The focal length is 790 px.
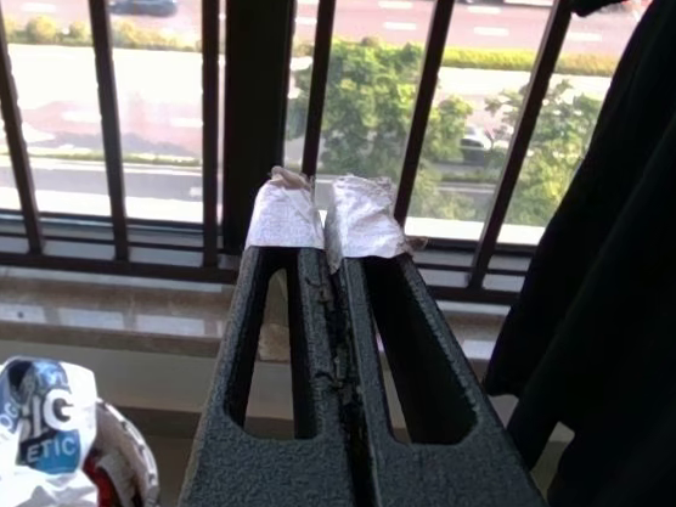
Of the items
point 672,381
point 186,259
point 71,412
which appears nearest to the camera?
point 672,381

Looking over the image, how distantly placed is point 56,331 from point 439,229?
56.6 cm

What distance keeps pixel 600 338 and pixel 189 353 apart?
0.701 metres

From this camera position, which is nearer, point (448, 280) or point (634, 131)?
point (634, 131)

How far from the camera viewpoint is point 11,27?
88.7 cm

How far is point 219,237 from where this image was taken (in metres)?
1.117

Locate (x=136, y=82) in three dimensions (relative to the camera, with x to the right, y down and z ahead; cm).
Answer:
(-25.5, -21.6, 96.4)

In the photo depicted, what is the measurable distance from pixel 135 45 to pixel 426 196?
0.436 m

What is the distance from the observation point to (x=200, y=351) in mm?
1106

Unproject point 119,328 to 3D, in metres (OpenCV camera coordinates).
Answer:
(-0.311, 0.108, 1.090)

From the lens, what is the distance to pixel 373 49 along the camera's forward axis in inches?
36.32

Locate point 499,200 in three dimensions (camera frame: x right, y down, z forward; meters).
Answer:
(0.210, -0.071, 1.067)

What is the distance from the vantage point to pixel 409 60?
933 millimetres

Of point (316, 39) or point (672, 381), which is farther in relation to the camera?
point (316, 39)

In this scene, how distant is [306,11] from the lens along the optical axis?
896mm

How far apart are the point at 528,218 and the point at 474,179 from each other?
0.357 ft

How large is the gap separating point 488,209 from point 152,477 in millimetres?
573

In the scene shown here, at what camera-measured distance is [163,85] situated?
97.6 centimetres

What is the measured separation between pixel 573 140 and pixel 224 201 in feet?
1.516

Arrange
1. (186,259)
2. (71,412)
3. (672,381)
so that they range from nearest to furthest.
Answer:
(672,381) < (71,412) < (186,259)

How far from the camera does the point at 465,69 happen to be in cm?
93.8

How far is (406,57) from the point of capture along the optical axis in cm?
93.0

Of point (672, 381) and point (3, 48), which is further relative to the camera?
point (3, 48)
